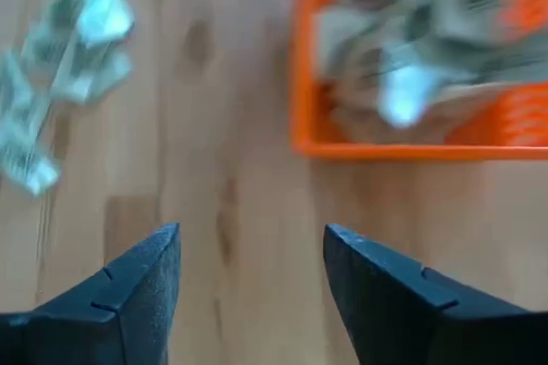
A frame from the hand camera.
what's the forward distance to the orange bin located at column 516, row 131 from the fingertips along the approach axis About 67 mm
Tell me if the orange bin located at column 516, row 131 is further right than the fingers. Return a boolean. True
